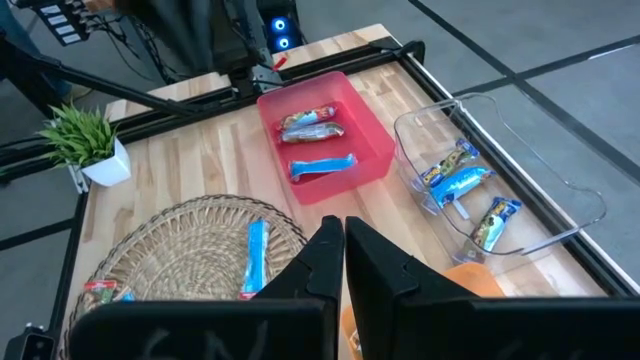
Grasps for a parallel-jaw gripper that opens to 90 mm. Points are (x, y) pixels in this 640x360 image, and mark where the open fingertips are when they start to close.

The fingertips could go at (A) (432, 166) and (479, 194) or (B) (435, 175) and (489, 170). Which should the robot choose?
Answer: A

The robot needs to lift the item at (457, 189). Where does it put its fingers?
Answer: [[442, 157], [483, 189]]

